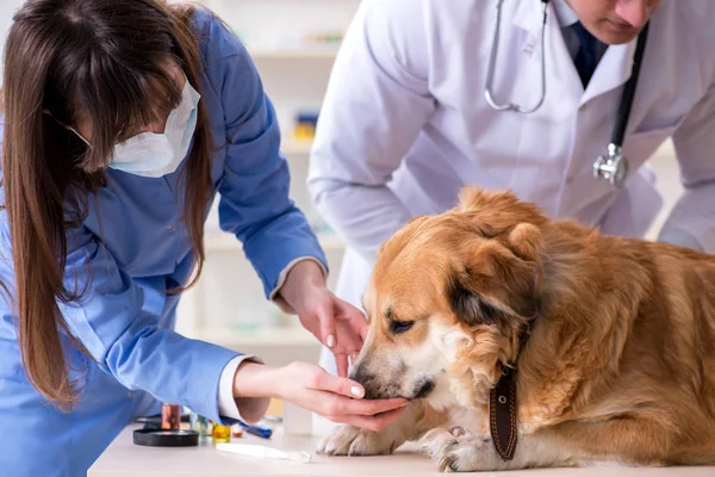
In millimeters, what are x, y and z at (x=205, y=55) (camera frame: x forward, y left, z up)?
(1667, 284, 342)

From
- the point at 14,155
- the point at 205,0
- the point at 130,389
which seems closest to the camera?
the point at 14,155

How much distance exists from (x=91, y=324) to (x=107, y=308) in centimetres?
4

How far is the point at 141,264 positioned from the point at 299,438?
1.49 ft

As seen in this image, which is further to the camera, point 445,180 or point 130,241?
point 445,180

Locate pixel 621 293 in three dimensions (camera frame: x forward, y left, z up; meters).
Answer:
(1.53, -0.45, -0.09)

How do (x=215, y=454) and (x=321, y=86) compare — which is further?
(x=321, y=86)

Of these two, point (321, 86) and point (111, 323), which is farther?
point (321, 86)

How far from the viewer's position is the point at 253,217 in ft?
6.24

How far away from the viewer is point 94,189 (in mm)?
1569

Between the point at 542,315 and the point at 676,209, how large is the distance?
0.94 metres

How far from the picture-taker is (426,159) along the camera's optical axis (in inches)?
88.7

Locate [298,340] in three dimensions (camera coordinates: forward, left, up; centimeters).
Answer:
(456, 30, -52)

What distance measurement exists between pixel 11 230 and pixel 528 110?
1.12m

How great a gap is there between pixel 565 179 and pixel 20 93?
4.08ft

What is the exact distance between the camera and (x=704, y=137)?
2199 mm

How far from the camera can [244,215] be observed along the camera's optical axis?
191 cm

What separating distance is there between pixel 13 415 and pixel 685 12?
162cm

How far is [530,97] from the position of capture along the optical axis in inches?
78.7

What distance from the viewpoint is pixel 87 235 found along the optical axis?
1.60 m

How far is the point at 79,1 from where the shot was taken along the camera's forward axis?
139cm

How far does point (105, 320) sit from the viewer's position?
1521 mm

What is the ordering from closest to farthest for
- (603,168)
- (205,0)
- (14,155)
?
(14,155) < (603,168) < (205,0)
